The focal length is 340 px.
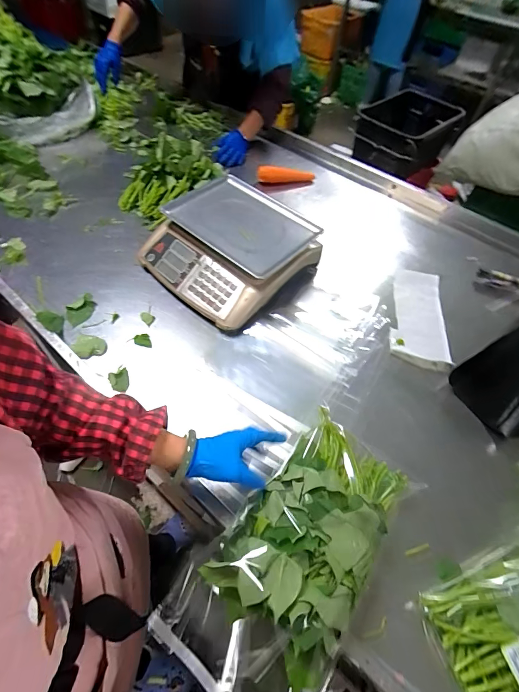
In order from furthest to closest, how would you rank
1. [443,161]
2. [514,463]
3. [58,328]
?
[443,161]
[58,328]
[514,463]

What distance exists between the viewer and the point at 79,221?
39.36 inches

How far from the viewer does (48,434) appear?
403mm

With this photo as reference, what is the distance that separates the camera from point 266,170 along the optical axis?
3.670 ft

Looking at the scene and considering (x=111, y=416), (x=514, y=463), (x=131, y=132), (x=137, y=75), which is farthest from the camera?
(x=137, y=75)

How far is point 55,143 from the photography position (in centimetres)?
123.9

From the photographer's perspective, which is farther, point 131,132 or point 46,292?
point 131,132

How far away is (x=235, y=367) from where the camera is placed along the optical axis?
0.724 metres

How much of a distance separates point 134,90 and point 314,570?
1.835m

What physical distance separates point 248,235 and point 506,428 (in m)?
0.670

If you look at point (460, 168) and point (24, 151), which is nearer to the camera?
point (24, 151)

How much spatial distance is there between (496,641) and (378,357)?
48.2 cm

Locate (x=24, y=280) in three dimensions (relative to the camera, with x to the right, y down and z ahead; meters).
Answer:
(-0.572, -0.158, 0.839)

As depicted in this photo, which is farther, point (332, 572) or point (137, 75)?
point (137, 75)

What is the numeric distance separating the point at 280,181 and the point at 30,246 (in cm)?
77.1

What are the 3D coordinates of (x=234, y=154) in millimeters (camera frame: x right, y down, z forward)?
(-85, -661, 1187)

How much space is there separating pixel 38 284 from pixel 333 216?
2.850 ft

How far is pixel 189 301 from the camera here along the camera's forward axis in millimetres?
807

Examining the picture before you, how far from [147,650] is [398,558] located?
0.935 meters

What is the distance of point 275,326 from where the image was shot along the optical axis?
2.632 feet

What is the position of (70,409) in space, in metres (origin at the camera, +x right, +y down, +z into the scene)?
(-0.224, 0.075, 0.408)

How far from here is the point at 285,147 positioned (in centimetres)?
124.0

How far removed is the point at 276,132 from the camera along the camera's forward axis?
1.234 metres
